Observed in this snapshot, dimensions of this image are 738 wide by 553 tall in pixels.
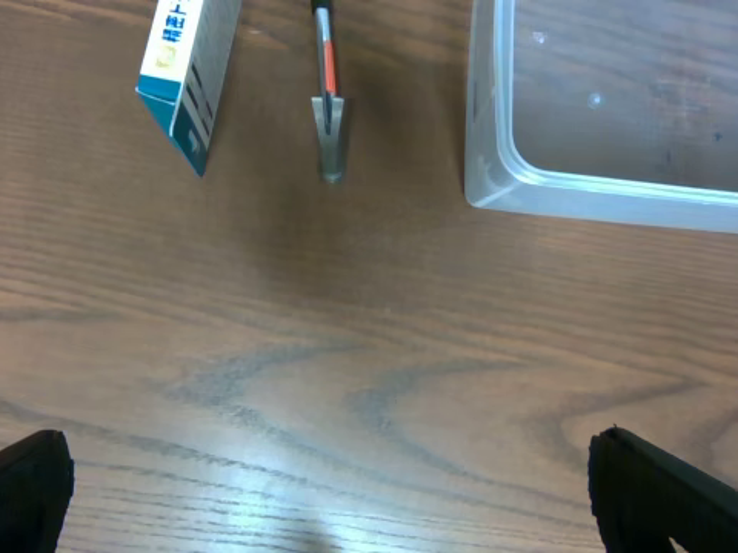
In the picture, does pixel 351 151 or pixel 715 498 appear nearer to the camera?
pixel 715 498

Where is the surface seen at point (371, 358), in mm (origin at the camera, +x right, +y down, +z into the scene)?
(1, 50, 303)

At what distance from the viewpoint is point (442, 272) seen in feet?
1.03

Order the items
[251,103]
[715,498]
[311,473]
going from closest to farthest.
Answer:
[715,498], [311,473], [251,103]

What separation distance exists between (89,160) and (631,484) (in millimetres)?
322

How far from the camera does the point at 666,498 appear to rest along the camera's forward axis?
0.07m

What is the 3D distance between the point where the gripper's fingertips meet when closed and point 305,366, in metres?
0.21

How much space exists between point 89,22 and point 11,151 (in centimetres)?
9.6

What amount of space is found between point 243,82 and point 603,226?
0.25 metres

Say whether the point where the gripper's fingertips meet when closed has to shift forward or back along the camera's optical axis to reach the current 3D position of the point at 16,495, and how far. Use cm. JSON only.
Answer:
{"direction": "back", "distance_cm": 2.3}

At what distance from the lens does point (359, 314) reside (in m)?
0.30

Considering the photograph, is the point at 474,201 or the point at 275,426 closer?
the point at 275,426

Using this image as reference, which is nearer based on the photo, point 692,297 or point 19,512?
point 19,512

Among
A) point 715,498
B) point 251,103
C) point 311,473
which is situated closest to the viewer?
point 715,498

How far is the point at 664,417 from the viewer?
31.8 cm

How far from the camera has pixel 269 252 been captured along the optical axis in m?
0.30

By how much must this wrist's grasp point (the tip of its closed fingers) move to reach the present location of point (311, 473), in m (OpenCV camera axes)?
(-0.029, 0.082, 0.197)

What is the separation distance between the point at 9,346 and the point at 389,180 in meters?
0.25

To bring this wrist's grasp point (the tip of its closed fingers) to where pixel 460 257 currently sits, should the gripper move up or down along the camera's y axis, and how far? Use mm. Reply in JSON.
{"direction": "up", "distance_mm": 46}

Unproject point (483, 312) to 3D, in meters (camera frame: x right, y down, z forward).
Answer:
(0.070, 0.022, 0.313)

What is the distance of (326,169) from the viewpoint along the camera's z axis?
301 millimetres

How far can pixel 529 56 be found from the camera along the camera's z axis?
1.097 feet

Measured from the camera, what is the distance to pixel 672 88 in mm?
342

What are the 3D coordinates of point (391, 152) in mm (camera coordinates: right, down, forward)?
(14, -78, 318)

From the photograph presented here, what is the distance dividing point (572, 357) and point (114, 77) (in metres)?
0.34

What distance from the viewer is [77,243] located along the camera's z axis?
29.2cm

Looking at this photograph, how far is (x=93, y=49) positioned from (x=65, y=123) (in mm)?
51
